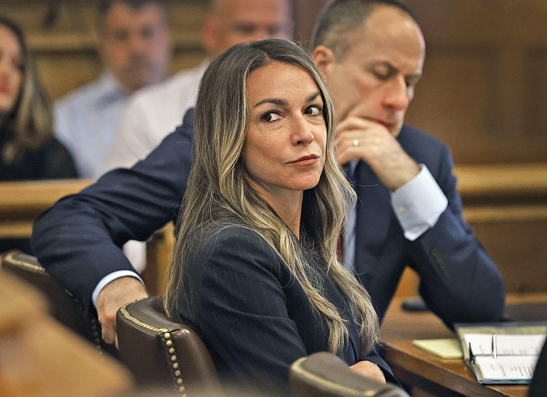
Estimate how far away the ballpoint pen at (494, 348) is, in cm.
477.4
